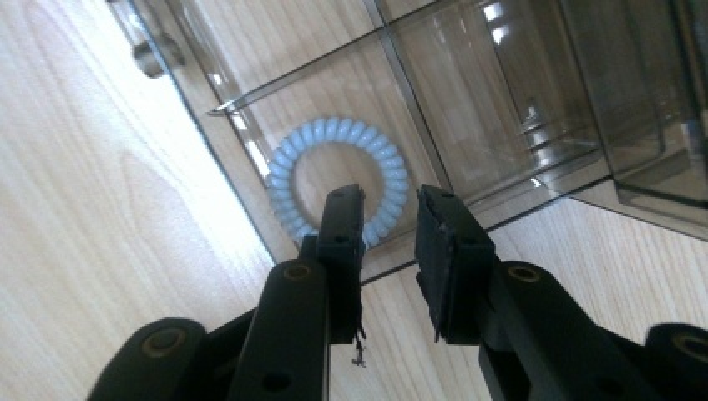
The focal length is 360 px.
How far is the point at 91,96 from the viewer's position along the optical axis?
0.132 m

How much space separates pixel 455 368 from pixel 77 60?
0.199 meters

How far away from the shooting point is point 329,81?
135 millimetres

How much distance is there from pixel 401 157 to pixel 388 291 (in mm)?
58

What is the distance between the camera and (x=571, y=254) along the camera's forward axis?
0.518 feet

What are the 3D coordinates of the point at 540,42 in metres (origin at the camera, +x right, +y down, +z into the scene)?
(0.070, -0.060, 0.135)

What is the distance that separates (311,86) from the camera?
0.443ft

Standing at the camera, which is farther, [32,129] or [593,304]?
[593,304]

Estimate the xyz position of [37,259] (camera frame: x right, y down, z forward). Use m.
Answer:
(-0.127, 0.024, 0.145)

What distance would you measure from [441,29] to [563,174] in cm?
7.7

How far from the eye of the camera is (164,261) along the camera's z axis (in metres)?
0.148

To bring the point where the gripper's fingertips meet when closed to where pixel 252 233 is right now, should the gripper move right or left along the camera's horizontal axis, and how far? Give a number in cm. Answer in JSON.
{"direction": "left", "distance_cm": 5.0}

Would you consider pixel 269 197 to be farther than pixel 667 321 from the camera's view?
No

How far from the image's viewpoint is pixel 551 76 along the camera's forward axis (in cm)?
13.8

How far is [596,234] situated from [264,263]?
0.143 m

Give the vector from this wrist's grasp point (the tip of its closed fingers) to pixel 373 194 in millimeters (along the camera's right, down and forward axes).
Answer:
(-1, -11, 33)

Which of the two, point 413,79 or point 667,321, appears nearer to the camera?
point 413,79

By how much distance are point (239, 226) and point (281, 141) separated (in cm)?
3.9

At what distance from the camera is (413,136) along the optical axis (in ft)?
0.464

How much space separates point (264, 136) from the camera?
13.9cm

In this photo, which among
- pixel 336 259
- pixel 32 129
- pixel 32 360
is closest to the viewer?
pixel 336 259

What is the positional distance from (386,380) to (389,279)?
0.167 feet

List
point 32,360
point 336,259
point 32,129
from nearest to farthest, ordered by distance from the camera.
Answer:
point 336,259 < point 32,129 < point 32,360

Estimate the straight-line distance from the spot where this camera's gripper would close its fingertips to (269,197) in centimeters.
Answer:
5.4

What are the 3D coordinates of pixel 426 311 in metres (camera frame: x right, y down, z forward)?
(0.033, 0.049, 0.161)

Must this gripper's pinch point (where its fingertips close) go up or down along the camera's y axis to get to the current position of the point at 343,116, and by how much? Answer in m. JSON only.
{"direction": "up", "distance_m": 0.041}

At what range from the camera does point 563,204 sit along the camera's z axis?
152 mm
